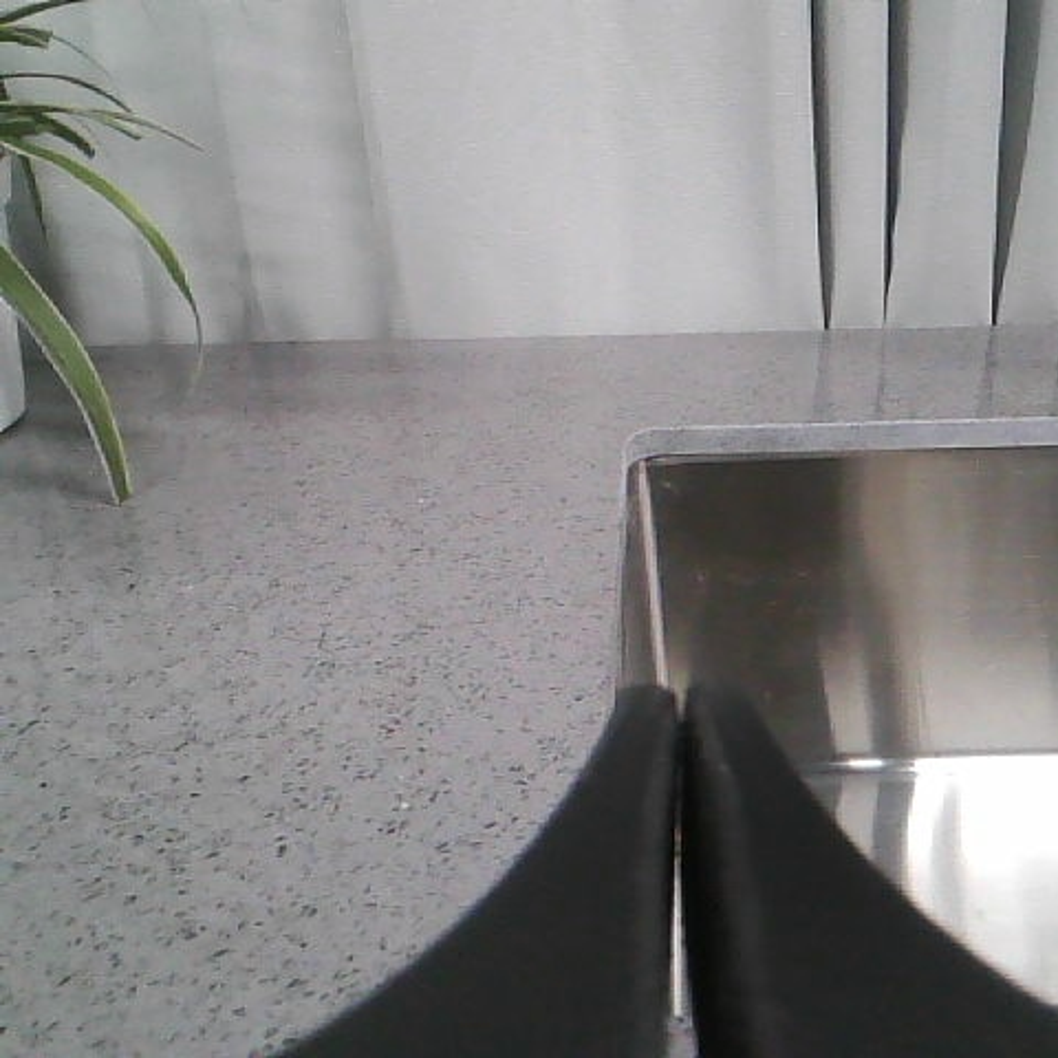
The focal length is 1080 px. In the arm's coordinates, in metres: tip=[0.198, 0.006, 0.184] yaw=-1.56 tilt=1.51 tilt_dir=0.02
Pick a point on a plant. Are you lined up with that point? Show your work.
Plant: at (65, 329)
Spot straight below the gripper: below the image
Offset right in the image ~ -0.251 m
Offset up in the image ~ 0.346 m
Image right, in the arm's axes = (cos(yaw), sin(yaw)) = (cos(-1.56), sin(-1.56)) = (0.011, -1.000)
Image up, in the arm's axes = (-sin(yaw), cos(yaw)) = (1.000, 0.011)
Move = offset right * image right + offset up * image up = -0.251 * (0.011, -1.000) + 0.346 * (1.000, 0.011) = (0.343, 0.255) m
New position = tip + move = (0.198, 0.006) + (0.343, 0.255) = (0.541, 0.261) m
Distance to move = sqrt(0.343**2 + 0.255**2) = 0.427 m
Lined up (within 0.02 m)? 0.427 >= 0.02, so no
